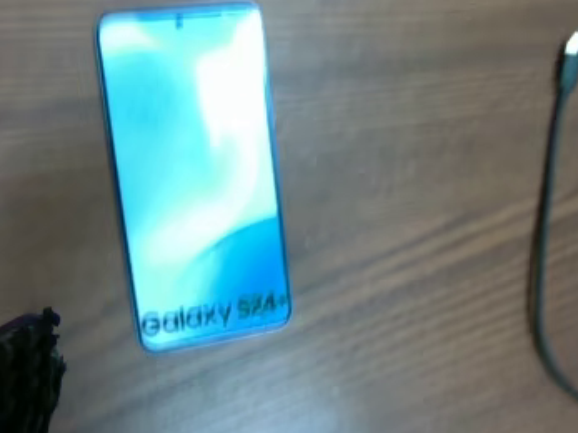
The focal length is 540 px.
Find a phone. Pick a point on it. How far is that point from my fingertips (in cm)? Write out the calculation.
Where the fingertips would meet: pixel (312, 345), depth ≈ 9.5 cm
Phone: pixel (180, 54), depth ≈ 24.9 cm
Ahead = object depth - fingertip depth = 24.9 - 9.5 = 15.4 cm
Right of the fingertips ≈ -6.2 cm
Down from the fingertips ≈ -8.0 cm
Total distance = sqrt(ahead^2 + right^2 + down^2) = sqrt(15.4^2 + (-6.2)^2 + (-8.0)^2) = 18.4 cm
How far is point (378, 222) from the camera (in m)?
0.290
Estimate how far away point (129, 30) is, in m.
0.244
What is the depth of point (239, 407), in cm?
27.8
